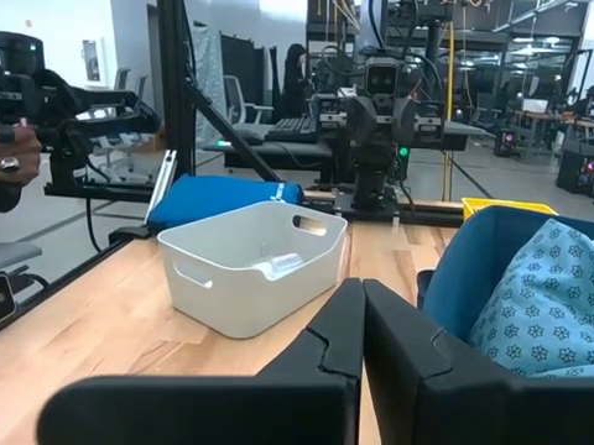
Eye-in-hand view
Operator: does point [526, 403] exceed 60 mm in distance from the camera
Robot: no
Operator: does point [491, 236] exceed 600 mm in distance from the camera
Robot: no
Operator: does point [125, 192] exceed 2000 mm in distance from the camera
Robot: no
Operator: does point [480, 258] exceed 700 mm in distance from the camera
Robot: no
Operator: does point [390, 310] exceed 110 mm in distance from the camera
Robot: no
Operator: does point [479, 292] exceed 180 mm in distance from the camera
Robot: yes
